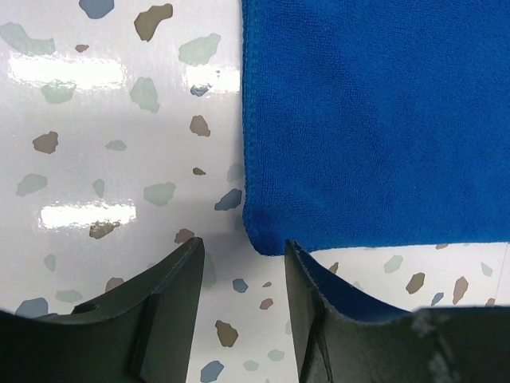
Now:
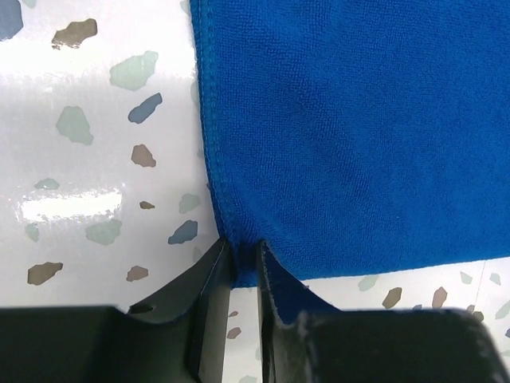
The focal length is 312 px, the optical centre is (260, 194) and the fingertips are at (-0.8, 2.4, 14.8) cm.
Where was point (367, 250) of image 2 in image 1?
[388, 220]
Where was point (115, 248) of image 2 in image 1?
[167, 210]
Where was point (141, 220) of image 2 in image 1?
[192, 185]
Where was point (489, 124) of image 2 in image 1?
[505, 106]
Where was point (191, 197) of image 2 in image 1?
[238, 167]
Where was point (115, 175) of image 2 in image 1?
[175, 141]
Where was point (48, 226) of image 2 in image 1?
[112, 184]
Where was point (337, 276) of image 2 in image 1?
[359, 245]
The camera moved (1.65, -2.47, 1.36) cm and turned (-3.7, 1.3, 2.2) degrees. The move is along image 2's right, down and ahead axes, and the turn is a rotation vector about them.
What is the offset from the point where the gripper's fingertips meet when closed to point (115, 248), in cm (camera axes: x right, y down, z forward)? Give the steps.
Match in image 1: (167, 210)
Lens distortion: small
Without the rotation = (167, 210) rotated by (3.7, -1.3, -2.2) degrees = (160, 194)
Parallax in y = 194 - 248 = -54 px
Pixels from centre = 194 - 194 = 0 px
Depth = (focal length × move down - pixels from centre × move ahead) / parallax = (312 × (-2.47) - 0 × 1.36) / (-54) = (-770.64 - 0) / (-54) = -770.64 / (-54) = 14.3 cm
Right of the camera = (x - centre x) × depth / focal length = (115 - 260) × 14.3 / 312 = -6.6 cm
Down from the camera = (y - centre y) × depth / focal length = (248 - 194) × 14.3 / 312 = 2.5 cm
From the fingertips = (right, down, depth) - fingertips = (-6.6, 2.5, 14.3) - (-0.8, 2.4, 14.8) = (-5.8, 0.1, -0.5) cm
Between the fingers? no
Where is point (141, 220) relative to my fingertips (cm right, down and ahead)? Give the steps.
Match in image 1: (192, 185)
Lens distortion: small
Without the rotation = (192, 185) rotated by (3.7, -1.3, -2.2) degrees = (184, 167)
Parallax in y = 167 - 220 = -53 px
Pixels from centre = 167 - 194 = -27 px
Depth = (focal length × move down - pixels from centre × move ahead) / parallax = (312 × (-2.47) - (-27) × 1.36) / (-53) = (-770.64 - (-36.72)) / (-53) = -733.92 / (-53) = 13.8 cm
Right of the camera = (x - centre x) × depth / focal length = (141 - 260) × 13.8 / 312 = -5.3 cm
Down from the camera = (y - centre y) × depth / focal length = (220 - 194) × 13.8 / 312 = 1.2 cm
From the fingertips = (right, down, depth) - fingertips = (-5.3, 1.2, 13.8) - (-0.8, 2.4, 14.8) = (-4.5, -1.2, -1.0) cm
Between the fingers? maybe
